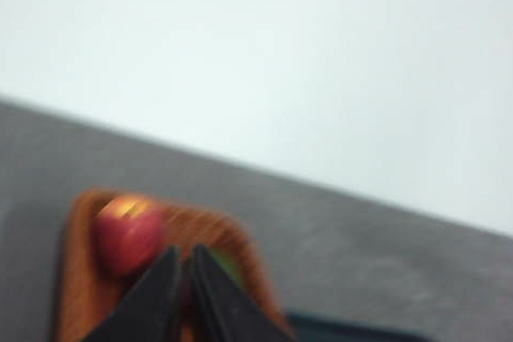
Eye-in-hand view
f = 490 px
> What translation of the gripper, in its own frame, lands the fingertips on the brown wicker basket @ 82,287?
left 84 mm / down 173 mm / forward 219 mm
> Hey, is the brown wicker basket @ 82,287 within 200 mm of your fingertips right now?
no
